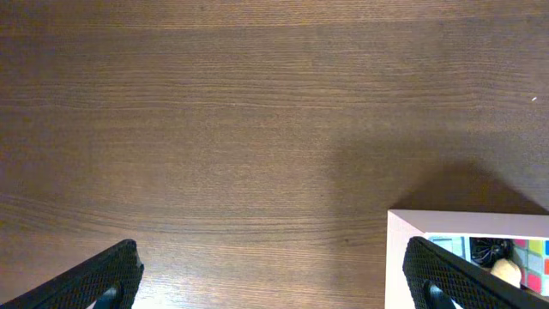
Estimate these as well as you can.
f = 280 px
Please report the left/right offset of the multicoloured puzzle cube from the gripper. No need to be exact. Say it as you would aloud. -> twenty-six centimetres to the right
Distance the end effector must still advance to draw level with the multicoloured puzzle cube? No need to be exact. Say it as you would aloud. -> fourteen centimetres
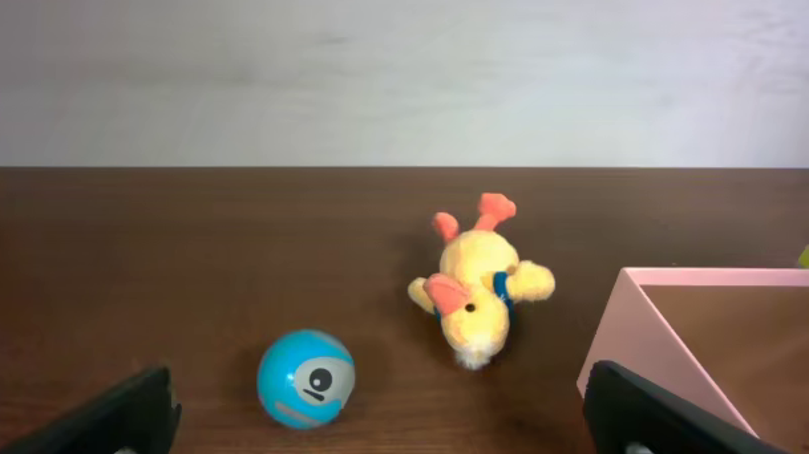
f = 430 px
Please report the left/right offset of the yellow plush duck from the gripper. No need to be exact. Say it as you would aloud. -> eight centimetres to the right
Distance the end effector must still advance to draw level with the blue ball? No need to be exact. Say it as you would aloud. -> eleven centimetres
